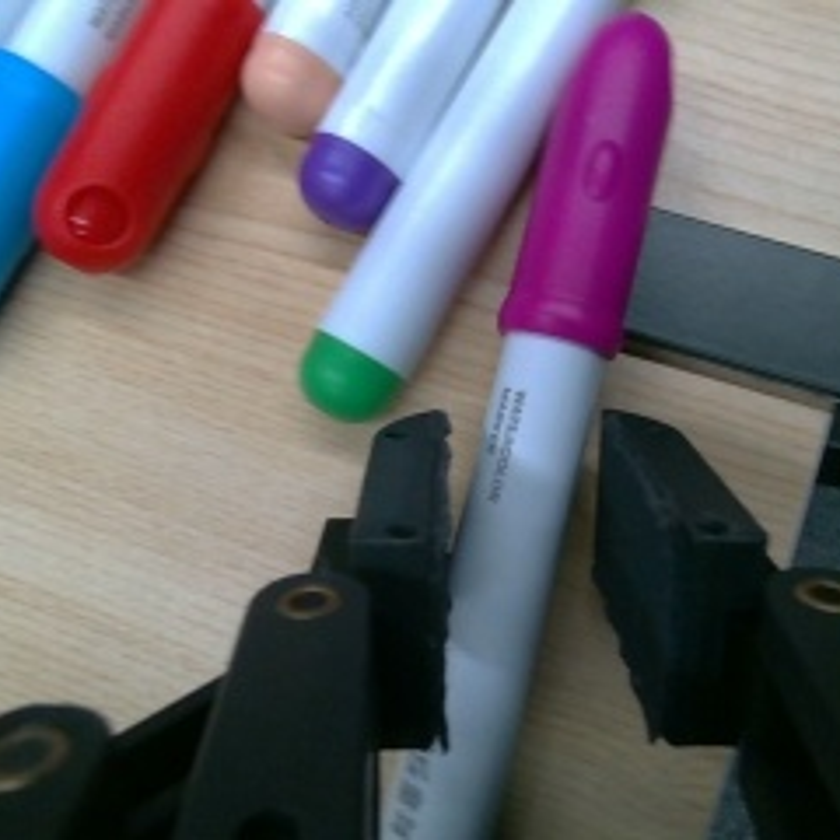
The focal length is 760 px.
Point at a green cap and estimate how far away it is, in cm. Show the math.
Location: (351, 386)
Opposite edges: (305, 359), (383, 406)
Span in pixels = sqrt((383 - 305)^2 + (406 - 359)^2) = 91 px
Physical span: about 1.3 cm
Depth = focal length * physical span / span in pixels = 760 * 1.3 / 91 = 10.9 cm
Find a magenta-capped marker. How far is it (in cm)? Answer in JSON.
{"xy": [610, 124], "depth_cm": 8.6}
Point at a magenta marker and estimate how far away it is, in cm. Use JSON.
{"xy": [565, 306], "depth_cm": 8.5}
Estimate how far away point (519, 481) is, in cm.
9.0
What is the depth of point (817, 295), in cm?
11.3
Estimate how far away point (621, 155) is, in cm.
8.6
